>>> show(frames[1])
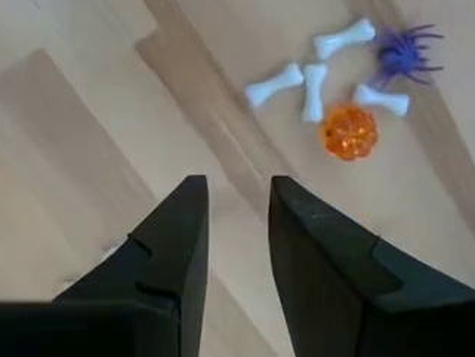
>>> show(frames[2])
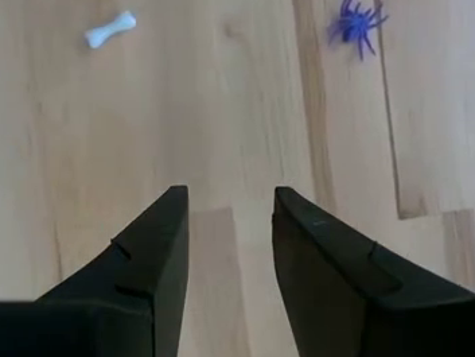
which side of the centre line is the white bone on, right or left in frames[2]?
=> left
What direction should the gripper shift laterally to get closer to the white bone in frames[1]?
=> right
